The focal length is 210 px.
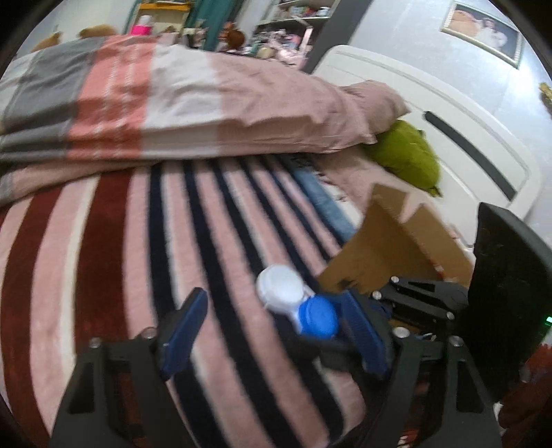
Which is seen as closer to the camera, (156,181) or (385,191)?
(385,191)

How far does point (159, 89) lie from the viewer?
0.301 metres

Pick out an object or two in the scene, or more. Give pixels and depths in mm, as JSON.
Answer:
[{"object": "cardboard box", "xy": [396, 248], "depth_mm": 195}, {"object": "green cushion", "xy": [410, 155], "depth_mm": 588}, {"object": "white headboard", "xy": [431, 114], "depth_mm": 619}]

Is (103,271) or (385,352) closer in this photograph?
(385,352)

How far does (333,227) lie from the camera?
449mm

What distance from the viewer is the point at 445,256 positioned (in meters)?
0.263

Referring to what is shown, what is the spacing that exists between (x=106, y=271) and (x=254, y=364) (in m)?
0.211

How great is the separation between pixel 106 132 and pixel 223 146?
248mm

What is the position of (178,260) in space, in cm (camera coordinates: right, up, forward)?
(-12.7, -3.5, 25.8)

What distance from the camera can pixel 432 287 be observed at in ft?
0.444

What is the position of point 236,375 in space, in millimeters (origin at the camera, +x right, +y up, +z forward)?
(-41, -153, 187)

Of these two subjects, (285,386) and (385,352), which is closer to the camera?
(385,352)

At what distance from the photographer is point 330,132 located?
0.521m

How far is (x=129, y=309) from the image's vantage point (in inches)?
7.28

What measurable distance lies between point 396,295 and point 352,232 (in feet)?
1.082

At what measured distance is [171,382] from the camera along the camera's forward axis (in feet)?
0.504

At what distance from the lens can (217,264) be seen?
0.279m

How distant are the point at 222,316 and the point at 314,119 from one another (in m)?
0.488
